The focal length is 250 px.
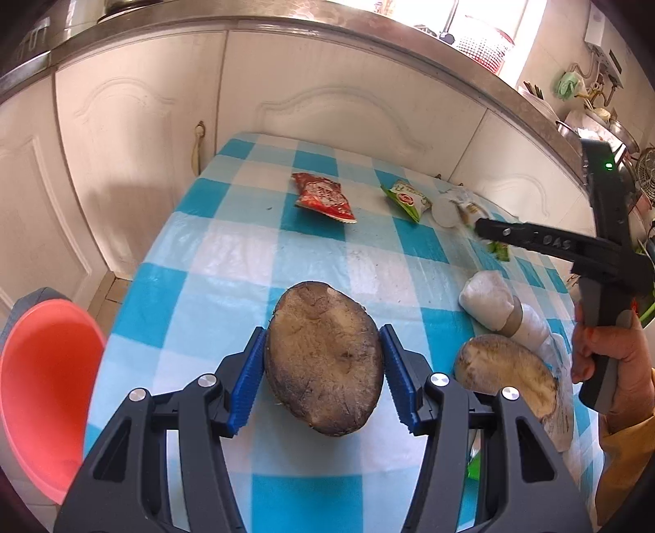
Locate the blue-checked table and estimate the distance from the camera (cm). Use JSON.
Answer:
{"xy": [205, 267], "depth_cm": 15.7}

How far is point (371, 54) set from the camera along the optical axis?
0.791ft

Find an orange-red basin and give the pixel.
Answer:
(45, 390)

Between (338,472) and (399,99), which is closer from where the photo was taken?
(338,472)

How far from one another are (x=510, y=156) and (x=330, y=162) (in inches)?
13.59

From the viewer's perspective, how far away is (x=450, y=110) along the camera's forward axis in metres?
0.294

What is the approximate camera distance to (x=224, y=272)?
0.159m

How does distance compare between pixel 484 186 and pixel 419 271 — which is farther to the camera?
pixel 484 186

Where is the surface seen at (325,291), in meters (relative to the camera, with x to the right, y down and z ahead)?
(0.001, 0.012, 0.132)

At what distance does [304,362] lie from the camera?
101 mm

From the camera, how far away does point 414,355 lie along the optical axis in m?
0.092

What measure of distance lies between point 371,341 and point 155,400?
95mm

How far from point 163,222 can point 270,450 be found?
0.525 m

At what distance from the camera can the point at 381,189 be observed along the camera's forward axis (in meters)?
0.295

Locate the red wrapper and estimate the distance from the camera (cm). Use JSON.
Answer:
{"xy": [324, 197], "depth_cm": 21.5}

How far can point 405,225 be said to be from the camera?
0.833 feet

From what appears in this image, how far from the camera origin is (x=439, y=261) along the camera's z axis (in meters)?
0.230

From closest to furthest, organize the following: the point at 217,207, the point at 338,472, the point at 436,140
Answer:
the point at 338,472
the point at 217,207
the point at 436,140

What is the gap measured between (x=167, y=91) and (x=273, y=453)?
45.3cm

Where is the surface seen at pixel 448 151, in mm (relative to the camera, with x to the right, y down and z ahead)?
(208, -194, 351)
